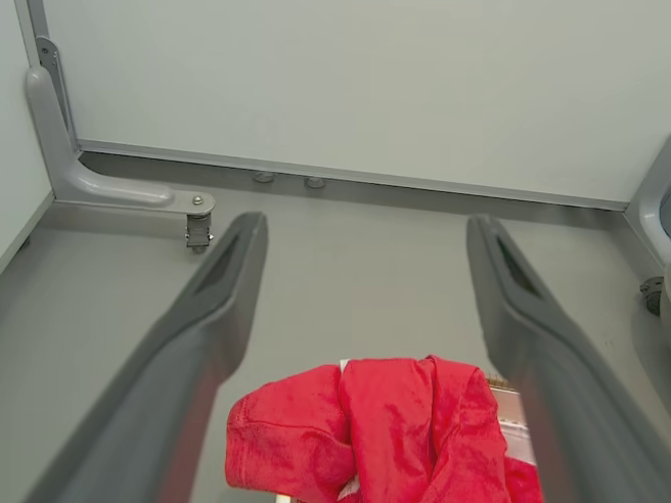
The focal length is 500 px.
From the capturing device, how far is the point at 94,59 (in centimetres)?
72.9

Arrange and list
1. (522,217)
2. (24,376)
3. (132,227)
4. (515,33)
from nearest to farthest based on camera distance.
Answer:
(24,376) < (515,33) < (132,227) < (522,217)

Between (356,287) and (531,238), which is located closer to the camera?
(356,287)

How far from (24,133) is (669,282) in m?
0.87

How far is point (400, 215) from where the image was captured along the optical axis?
2.983ft

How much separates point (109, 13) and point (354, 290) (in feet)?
1.73

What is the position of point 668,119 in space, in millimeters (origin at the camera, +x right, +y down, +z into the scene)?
(547, -218, 773)

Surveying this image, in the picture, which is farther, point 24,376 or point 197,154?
point 197,154

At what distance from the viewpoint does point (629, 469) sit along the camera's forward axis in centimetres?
6.0

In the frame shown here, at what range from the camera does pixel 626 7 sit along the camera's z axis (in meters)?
0.66

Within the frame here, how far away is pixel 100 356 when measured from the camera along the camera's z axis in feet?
2.05

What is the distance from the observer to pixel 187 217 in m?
0.75

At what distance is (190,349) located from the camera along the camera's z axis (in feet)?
0.26

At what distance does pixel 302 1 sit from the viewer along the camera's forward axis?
67.0cm

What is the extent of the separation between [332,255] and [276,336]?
0.19m

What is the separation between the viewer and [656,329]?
2.499 feet

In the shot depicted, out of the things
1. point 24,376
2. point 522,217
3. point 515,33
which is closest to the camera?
point 24,376

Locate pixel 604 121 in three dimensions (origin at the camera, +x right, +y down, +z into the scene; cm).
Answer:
(43.8, -21.3, 77.8)

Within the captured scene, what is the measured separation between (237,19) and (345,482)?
23.79 inches

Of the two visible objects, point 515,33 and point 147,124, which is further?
point 147,124

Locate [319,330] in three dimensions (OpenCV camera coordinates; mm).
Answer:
(-20, 109, 695)

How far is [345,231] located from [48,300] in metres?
0.46

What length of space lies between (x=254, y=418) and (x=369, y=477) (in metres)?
0.11
